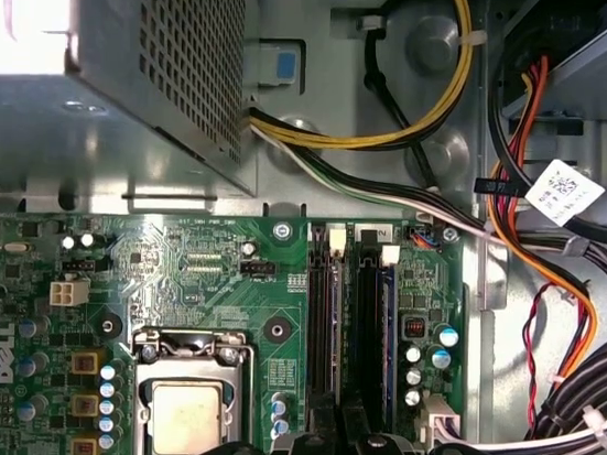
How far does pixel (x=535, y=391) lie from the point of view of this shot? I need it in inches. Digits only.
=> 7.8
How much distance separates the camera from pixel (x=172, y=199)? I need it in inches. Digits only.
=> 7.7
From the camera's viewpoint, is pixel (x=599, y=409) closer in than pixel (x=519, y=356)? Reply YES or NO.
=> YES.
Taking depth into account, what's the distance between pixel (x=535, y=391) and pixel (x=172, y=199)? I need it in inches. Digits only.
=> 7.4
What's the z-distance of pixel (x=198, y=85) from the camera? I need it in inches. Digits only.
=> 4.2
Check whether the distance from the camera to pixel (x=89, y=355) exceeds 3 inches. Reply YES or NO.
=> YES.
